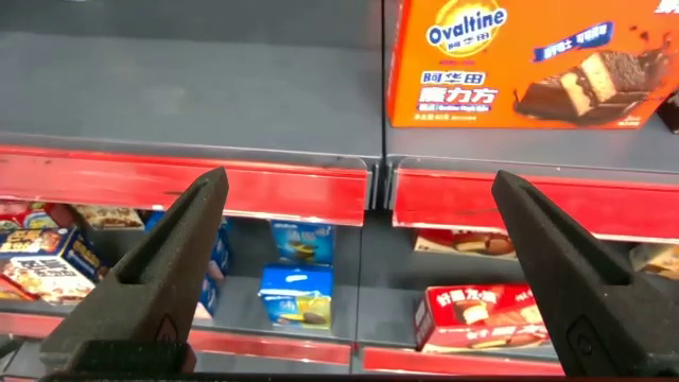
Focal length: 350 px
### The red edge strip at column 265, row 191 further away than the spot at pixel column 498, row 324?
Nope

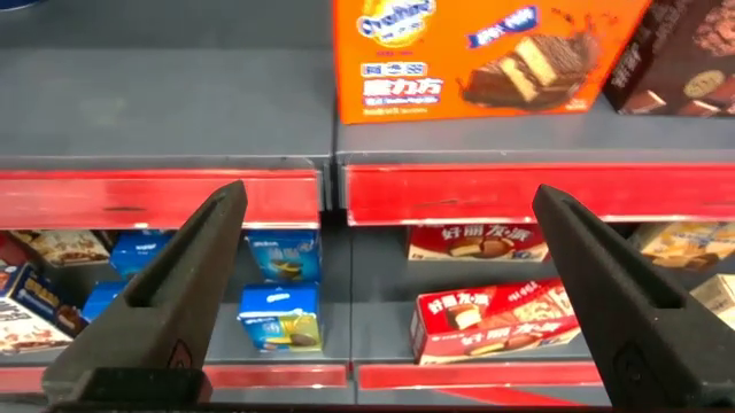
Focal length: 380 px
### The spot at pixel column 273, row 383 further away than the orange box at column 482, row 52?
Yep

